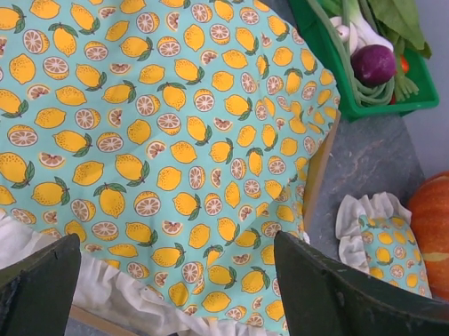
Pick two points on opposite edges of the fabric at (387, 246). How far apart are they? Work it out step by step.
Actual span ~ 11.6 cm
Endpoints: (340, 256), (415, 241)
Span in the image = sqrt((415 - 340)**2 + (256 - 241)**2) = 76 px
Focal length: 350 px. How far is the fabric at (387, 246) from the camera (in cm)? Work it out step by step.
Distance = focal length * actual span / span in the image = 350 * 11.6 / 76 = 53.4 cm
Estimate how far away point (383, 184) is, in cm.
63.6
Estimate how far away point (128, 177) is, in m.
0.27
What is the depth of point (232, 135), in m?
0.32
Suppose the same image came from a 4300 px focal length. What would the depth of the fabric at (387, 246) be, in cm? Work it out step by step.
Distance = focal length * actual span / span in the image = 4300 * 11.6 / 76 = 656.3 cm
